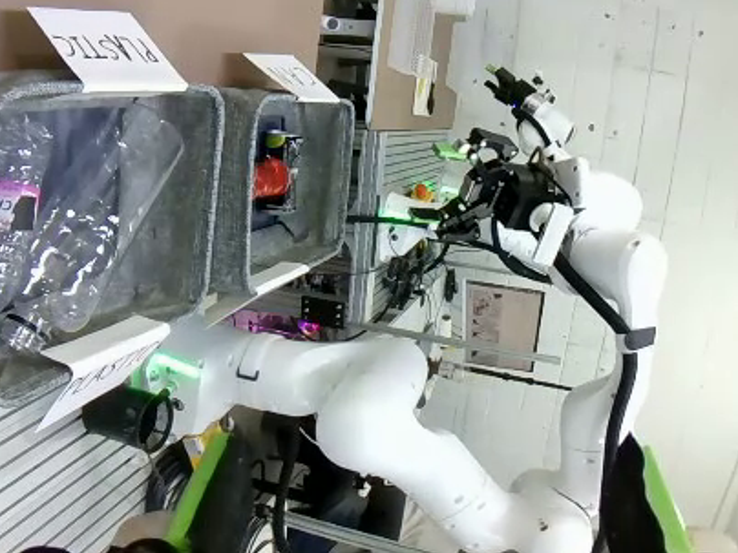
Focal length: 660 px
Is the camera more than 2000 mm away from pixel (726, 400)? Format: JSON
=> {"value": true}
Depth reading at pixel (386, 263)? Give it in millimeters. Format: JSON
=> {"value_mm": 2093}
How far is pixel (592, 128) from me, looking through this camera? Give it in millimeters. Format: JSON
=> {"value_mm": 2697}
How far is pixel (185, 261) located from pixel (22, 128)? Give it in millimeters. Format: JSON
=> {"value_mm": 234}
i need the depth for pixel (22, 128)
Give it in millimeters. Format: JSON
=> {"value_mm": 449}
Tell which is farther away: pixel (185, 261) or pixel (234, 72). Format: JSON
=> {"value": "pixel (234, 72)"}
